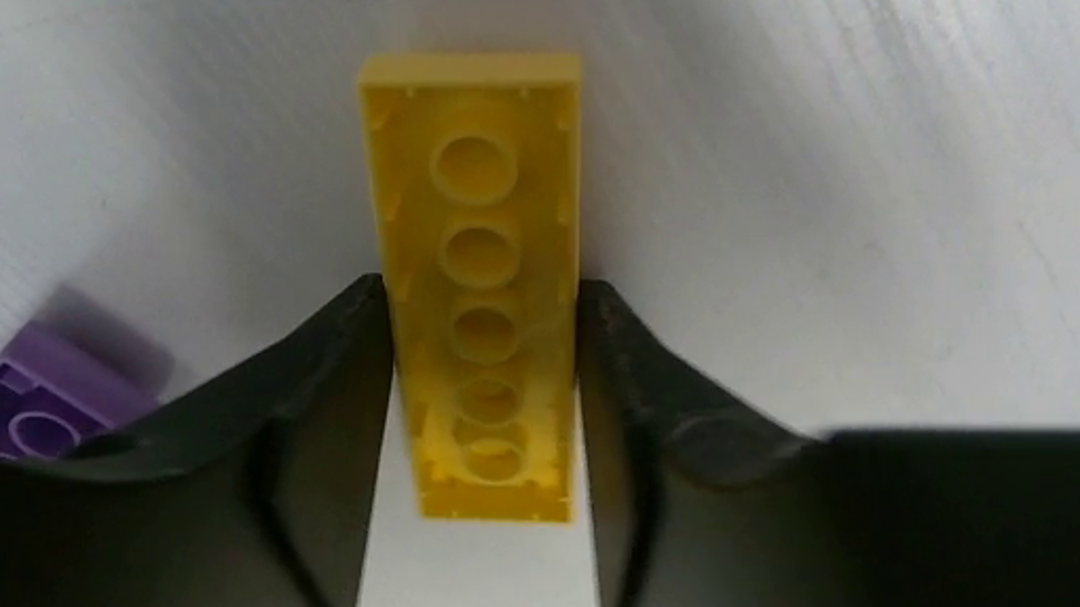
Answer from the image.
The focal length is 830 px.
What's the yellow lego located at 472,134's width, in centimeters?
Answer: 3.1 cm
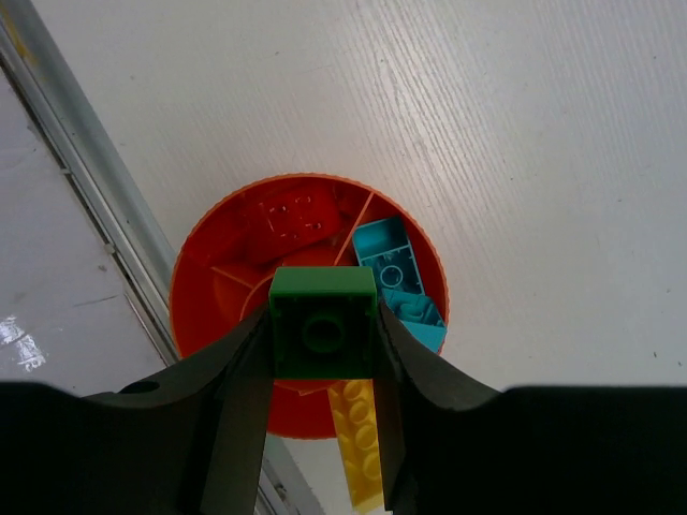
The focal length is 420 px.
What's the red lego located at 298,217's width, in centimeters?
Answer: 3.2 cm
